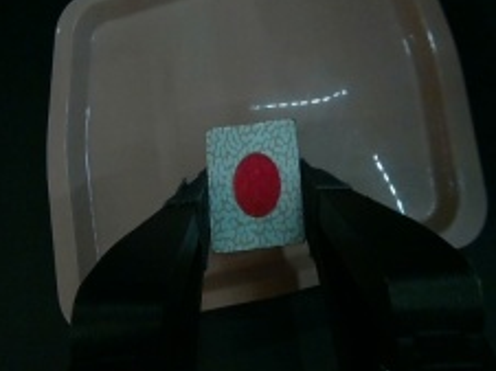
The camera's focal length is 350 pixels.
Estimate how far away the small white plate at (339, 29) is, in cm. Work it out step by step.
Physical size ≈ 22.3 cm
Edges: (50, 146), (460, 71)
Size in the image = sqrt((460 - 50)^2 + (146 - 71)^2) = 417 px
Distance from the camera = focal length * physical size / size in the image = 350 * 22.3 / 417 = 18.7 cm
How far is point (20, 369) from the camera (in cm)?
17.1
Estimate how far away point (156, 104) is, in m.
0.200
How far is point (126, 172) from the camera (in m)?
0.192
